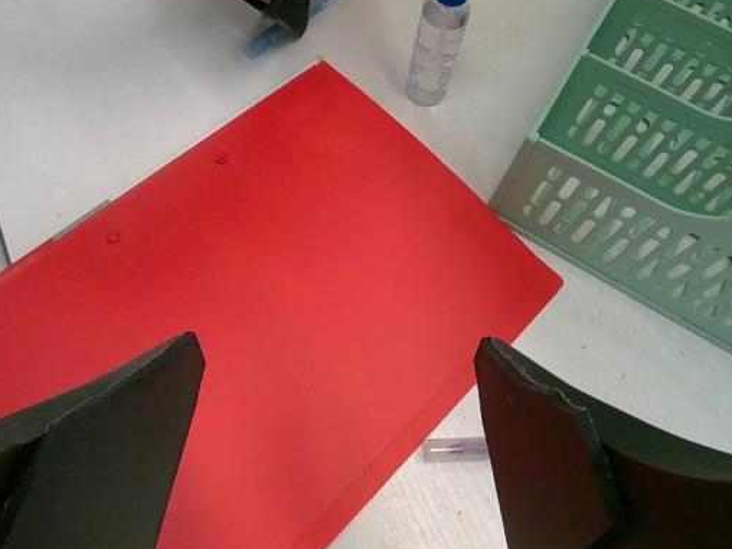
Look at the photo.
What's the range from the camera to point (x=633, y=244)?
A) 40.3 inches
B) 13.7 inches
C) 69.1 inches
D) 23.5 inches

B

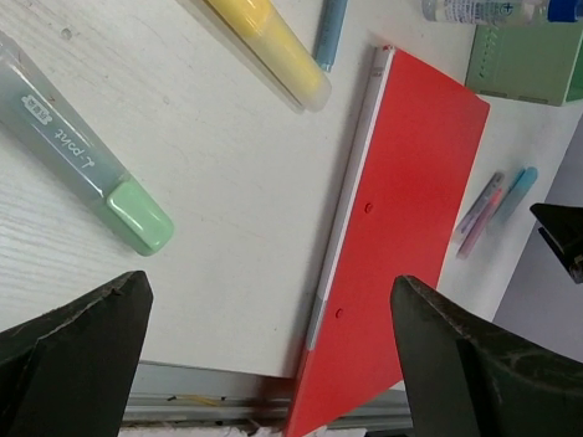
What's the range from the camera to point (x=530, y=337)?
A) 56.6 inches
B) 32.4 inches
C) 98.9 inches
D) 18.6 inches

B

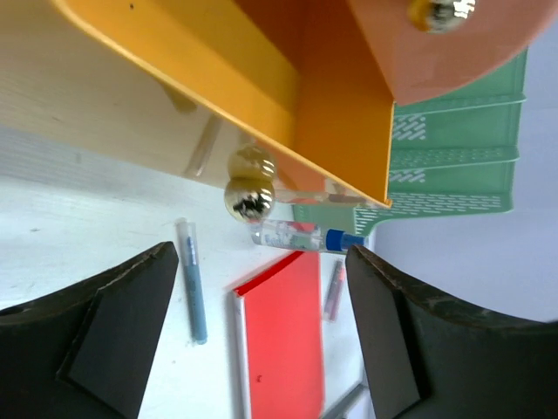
What's the range from the camera to point (x=192, y=319)?
A) 5.9 inches
B) 12.6 inches

B

